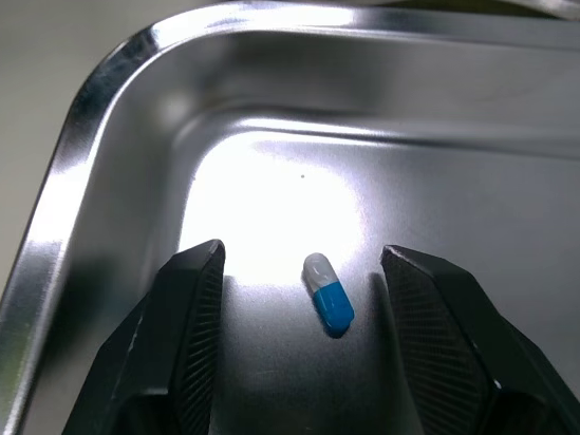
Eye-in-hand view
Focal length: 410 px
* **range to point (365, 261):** 11.4 cm.
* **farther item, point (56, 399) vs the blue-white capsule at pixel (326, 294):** The blue-white capsule at pixel (326, 294).
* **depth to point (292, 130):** 12.8 cm.
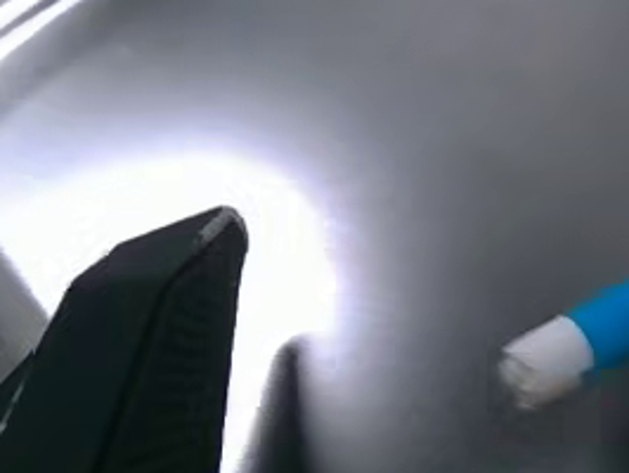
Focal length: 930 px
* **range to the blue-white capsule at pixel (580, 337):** 11.5 cm.
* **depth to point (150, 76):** 14.2 cm.
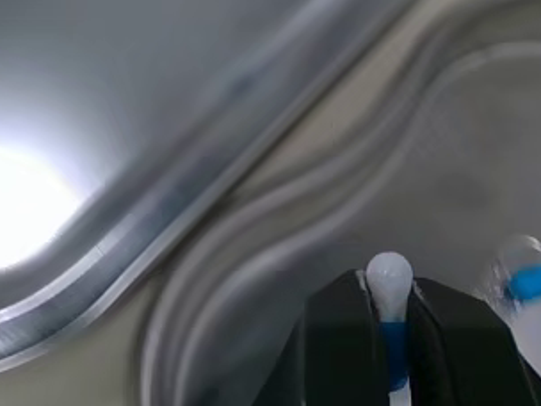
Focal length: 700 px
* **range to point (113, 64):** 18.6 cm.
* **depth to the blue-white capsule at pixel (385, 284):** 9.9 cm.
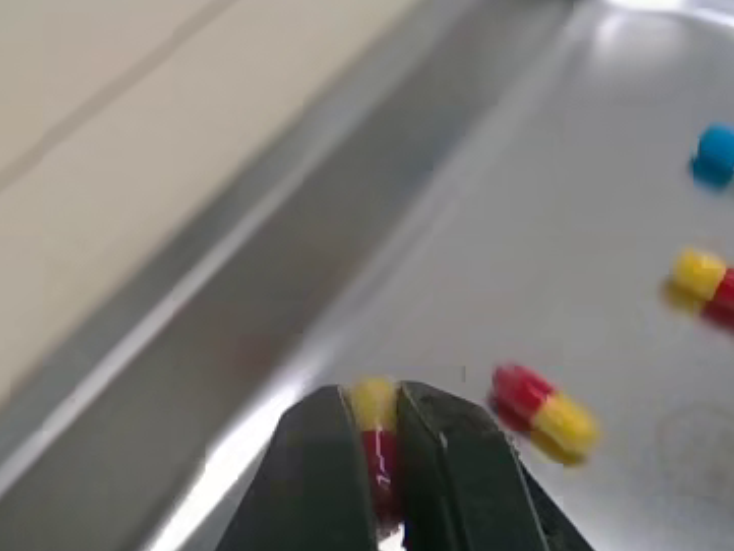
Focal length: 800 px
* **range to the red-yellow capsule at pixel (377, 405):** 10.5 cm.
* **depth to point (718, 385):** 14.9 cm.
